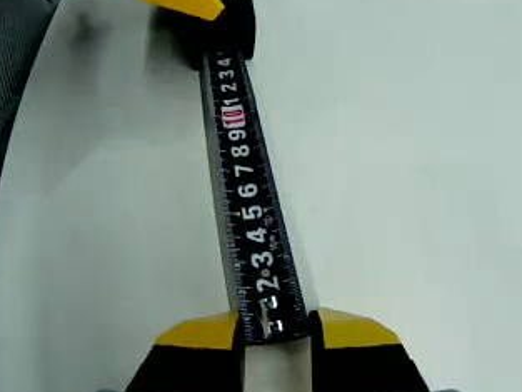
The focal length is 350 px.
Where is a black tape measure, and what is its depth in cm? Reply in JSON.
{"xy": [255, 246], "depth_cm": 12.7}
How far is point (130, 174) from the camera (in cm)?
16.5
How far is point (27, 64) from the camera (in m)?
0.234
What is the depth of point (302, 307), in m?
0.114
